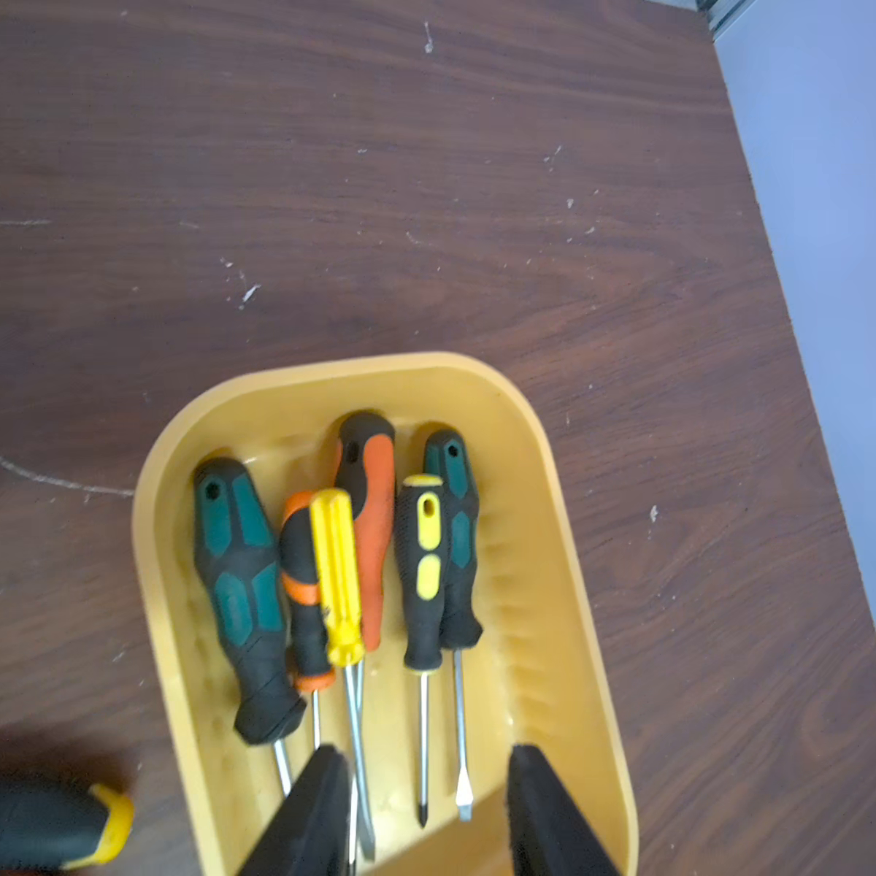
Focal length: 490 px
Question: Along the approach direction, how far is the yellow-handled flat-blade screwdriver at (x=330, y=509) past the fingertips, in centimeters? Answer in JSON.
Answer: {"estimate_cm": 10.9}

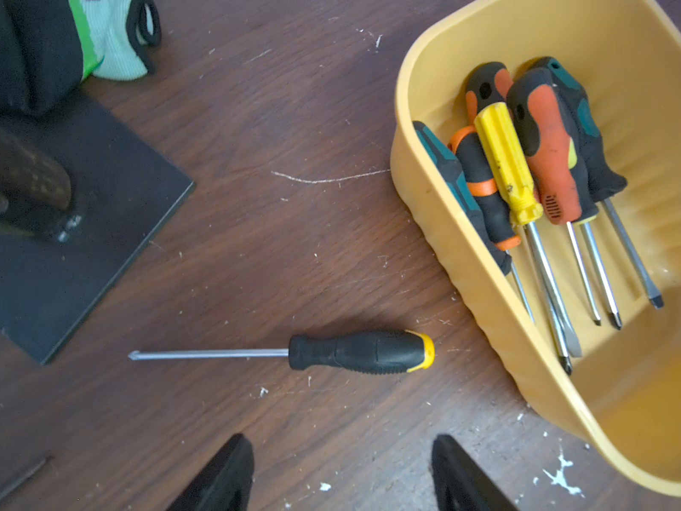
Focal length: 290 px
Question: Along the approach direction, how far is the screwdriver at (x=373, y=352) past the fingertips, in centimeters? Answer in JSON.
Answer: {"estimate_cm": 6.8}

